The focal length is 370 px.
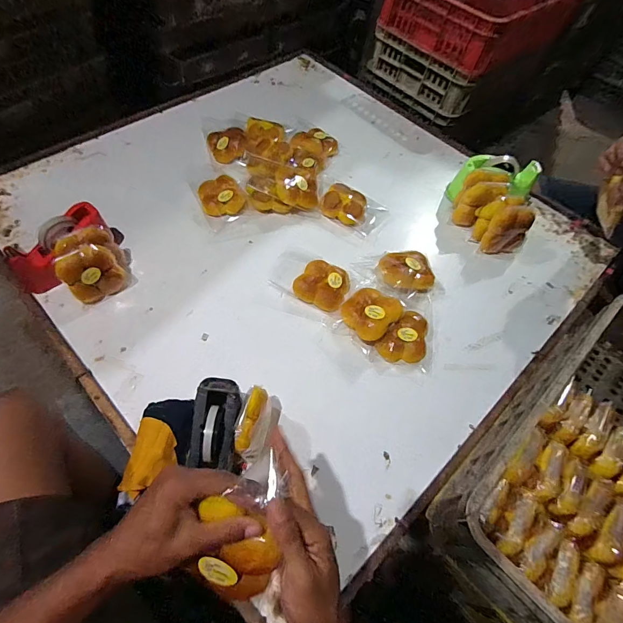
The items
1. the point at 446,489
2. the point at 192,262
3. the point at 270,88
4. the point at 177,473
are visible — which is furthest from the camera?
the point at 270,88

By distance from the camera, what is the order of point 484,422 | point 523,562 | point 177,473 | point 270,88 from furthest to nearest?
point 270,88
point 484,422
point 523,562
point 177,473

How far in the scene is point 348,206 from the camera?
924 mm

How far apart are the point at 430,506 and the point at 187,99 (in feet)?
4.034

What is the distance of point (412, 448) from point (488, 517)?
0.547 ft

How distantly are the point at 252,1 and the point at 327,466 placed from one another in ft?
4.227

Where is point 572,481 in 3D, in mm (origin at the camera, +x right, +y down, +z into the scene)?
(383, 255, 574)

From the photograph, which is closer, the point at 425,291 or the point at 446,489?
the point at 446,489

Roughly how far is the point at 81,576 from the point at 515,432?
583 millimetres

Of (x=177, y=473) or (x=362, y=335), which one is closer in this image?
(x=177, y=473)

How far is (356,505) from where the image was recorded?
1.986 feet

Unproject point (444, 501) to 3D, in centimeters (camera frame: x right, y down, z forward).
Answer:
(21.5, 31.4, 60.8)

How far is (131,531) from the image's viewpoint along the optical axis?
288 mm

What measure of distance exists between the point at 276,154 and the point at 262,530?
89.0cm

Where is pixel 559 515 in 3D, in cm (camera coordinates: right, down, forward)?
(35.7, 29.9, 55.5)

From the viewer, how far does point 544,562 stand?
50.8 centimetres

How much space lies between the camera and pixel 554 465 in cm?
57.7

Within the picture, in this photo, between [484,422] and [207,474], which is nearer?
[207,474]

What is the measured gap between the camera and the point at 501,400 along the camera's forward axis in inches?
29.09

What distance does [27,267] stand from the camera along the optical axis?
0.692 m

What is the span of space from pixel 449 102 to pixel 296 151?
0.634 meters

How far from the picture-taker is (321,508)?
0.598m

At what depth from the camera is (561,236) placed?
1.036m
